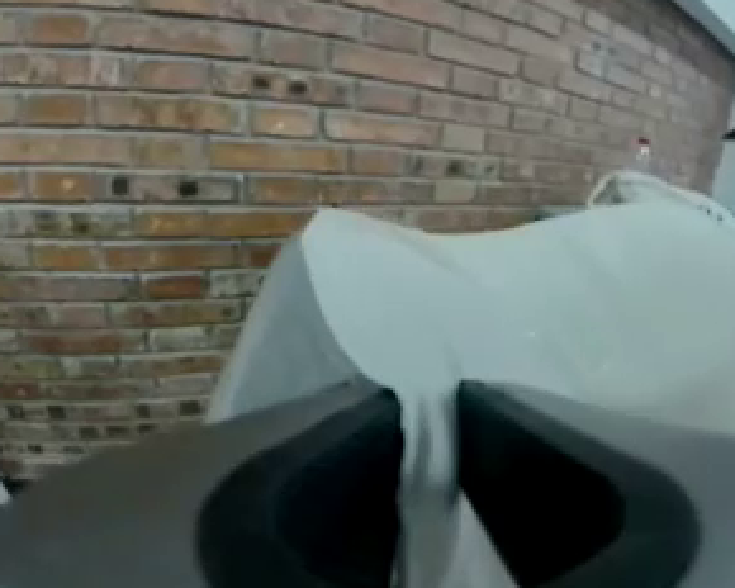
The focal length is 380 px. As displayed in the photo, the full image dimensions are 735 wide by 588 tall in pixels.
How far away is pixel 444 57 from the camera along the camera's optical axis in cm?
61.4

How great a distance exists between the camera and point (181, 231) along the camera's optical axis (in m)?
0.62

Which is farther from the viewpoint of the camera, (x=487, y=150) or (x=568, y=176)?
(x=568, y=176)

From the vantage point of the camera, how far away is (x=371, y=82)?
1.966ft

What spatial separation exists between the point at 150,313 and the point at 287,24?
555 mm

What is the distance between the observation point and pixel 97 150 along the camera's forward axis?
0.51 m

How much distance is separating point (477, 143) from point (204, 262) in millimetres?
590

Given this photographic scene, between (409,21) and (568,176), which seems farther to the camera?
(568,176)

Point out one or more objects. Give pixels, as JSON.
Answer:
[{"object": "cushion", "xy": [604, 310]}]

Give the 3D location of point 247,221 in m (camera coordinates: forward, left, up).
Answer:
(0.656, 0.212, 0.120)

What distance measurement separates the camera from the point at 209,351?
0.76 m

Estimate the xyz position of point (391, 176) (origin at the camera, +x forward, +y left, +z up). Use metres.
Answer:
(0.707, -0.044, 0.225)

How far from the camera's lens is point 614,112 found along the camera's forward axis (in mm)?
840

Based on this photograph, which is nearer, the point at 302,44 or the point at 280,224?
the point at 302,44

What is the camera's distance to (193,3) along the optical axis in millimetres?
447

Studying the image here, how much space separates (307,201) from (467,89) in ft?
1.27

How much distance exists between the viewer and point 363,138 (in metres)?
0.65

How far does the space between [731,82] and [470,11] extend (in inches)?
58.15
